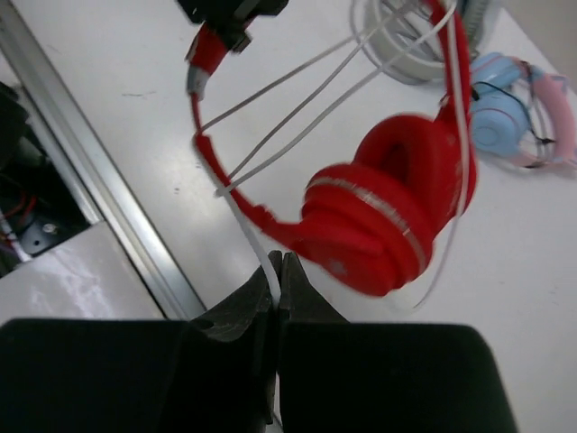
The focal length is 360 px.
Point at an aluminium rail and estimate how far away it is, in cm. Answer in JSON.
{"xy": [100, 199], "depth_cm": 41.6}
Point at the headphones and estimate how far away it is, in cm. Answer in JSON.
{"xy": [361, 225], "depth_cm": 18.0}
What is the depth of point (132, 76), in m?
0.461
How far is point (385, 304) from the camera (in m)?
0.446
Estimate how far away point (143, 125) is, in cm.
44.7
